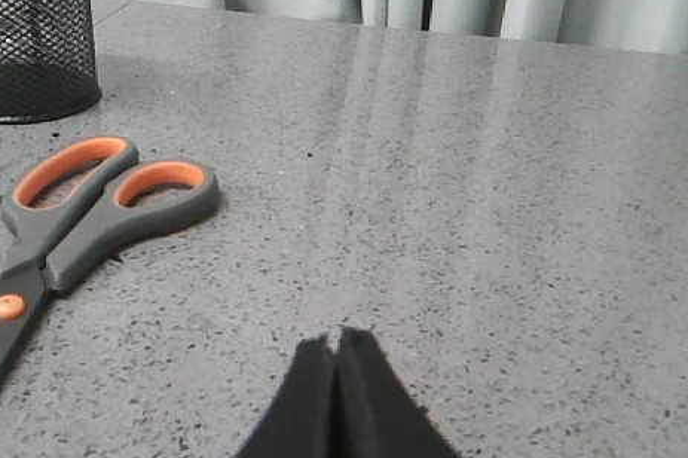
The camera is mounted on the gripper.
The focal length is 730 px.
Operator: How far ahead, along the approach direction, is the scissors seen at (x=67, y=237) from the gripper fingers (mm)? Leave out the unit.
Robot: 143
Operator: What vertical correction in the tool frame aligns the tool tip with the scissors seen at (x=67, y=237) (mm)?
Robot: 36 down
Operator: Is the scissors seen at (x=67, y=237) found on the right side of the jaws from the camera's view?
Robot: no
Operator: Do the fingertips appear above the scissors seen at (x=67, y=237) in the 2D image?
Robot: no
